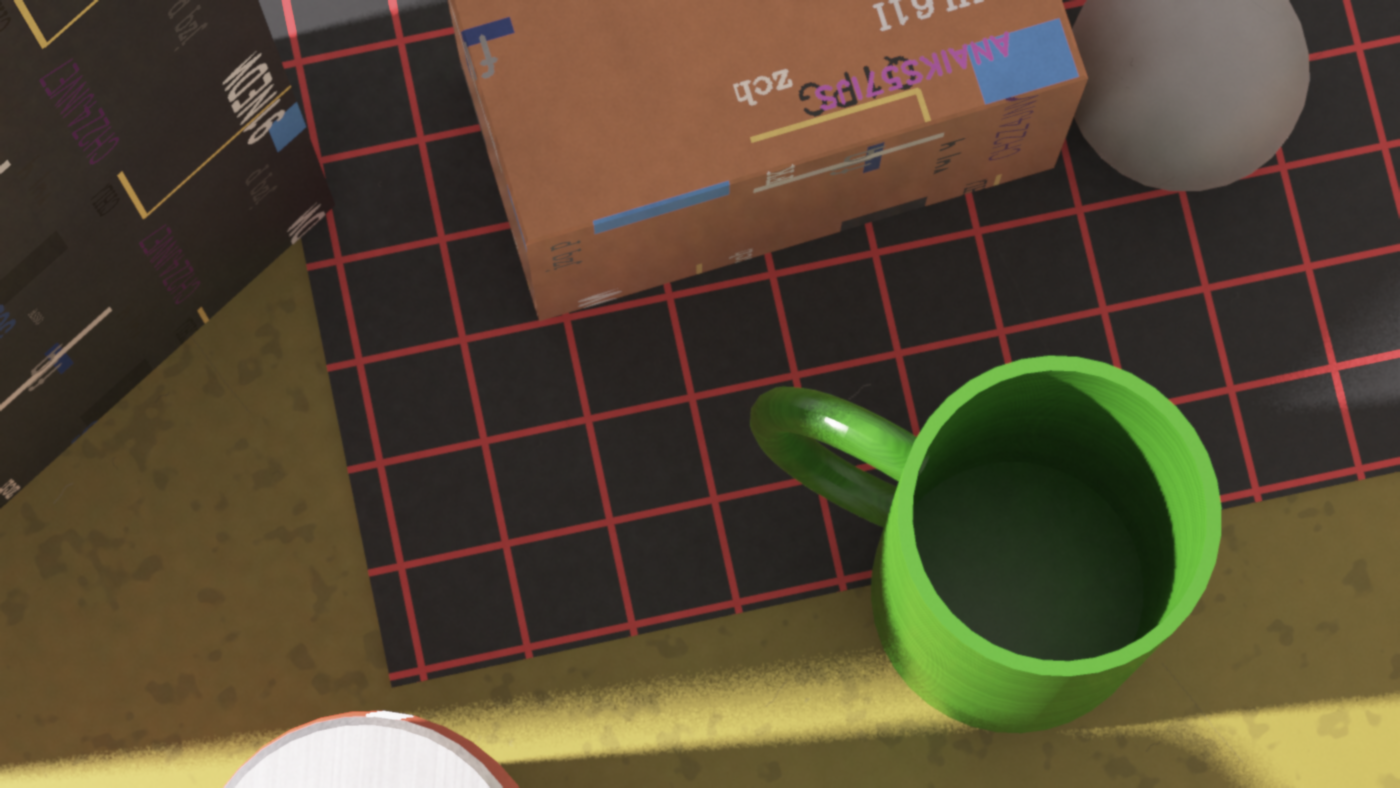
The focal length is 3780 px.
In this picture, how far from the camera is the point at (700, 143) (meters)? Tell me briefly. About 0.827 metres.
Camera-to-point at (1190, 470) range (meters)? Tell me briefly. Roughly 0.788 metres.
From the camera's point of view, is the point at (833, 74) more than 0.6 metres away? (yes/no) yes
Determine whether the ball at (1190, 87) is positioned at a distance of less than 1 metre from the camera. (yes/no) yes
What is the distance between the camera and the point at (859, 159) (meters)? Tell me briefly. Depth: 0.839 metres.
